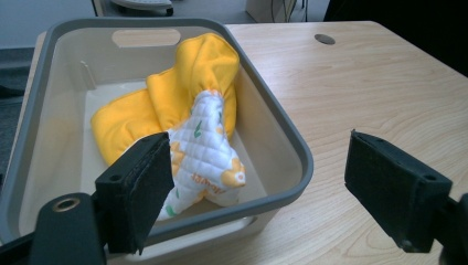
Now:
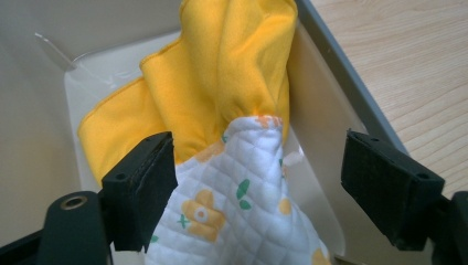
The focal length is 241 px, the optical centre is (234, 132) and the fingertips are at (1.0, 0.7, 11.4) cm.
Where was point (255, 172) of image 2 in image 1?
[205, 115]
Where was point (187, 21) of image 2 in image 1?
[179, 54]
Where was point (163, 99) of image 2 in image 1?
[157, 96]
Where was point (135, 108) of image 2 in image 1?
[136, 105]
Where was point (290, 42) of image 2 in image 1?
[234, 71]
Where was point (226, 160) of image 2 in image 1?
[191, 120]
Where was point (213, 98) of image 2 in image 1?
[188, 89]
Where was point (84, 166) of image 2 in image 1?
[89, 141]
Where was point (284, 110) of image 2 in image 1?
[231, 115]
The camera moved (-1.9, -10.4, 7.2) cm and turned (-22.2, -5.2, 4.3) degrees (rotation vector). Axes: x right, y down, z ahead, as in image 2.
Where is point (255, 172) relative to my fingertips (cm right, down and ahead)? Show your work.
In image 1: (205, 115)
Lens distortion: small
Corrected for the turn = (205, 115) rotated by (22.2, 5.2, -4.3) degrees = (220, 16)
Disparity in y = 16 - 172 = -156 px
Pixels from centre = 16 - 132 = -116 px
Depth = (focal length · move down - pixels from centre · move ahead) / disparity = (241 · (-10.4) - (-116) · 7.2) / (-156) = (-2506.4 - (-835.2)) / (-156) = -1671.2 / (-156) = 10.7 cm
Right of the camera = (x - centre x) · depth / focal length = (255 - 234) · 10.7 / 241 = 0.9 cm
Down from the camera = (y - centre y) · depth / focal length = (172 - 132) · 10.7 / 241 = 1.8 cm
Offset = (right, down, depth) - fingertips = (0.9, 1.8, 10.7) - (1.0, 0.7, 11.4) = (-0.1, 1.1, -0.7) cm
Between the fingers? yes
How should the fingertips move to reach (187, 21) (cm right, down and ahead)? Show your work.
In image 1: (179, 54)
Lens distortion: small
Corrected for the turn = (179, 54) rotated by (22.2, 5.2, -4.3) degrees = (181, -63)
Disparity in y = -63 - 21 = -84 px
Pixels from centre = -63 - 132 = -195 px
Depth = (focal length · move down - pixels from centre · move ahead) / disparity = (241 · (-10.4) - (-195) · 7.2) / (-84) = (-2506.4 - (-1404)) / (-84) = -1102.4 / (-84) = 13.1 cm
Right of the camera = (x - centre x) · depth / focal length = (187 - 234) · 13.1 / 241 = -2.6 cm
Down from the camera = (y - centre y) · depth / focal length = (21 - 132) · 13.1 / 241 = -6.0 cm
Offset = (right, down, depth) - fingertips = (-2.6, -6.0, 13.1) - (1.0, 0.7, 11.4) = (-3.6, -6.7, 1.7) cm
Between the fingers? no
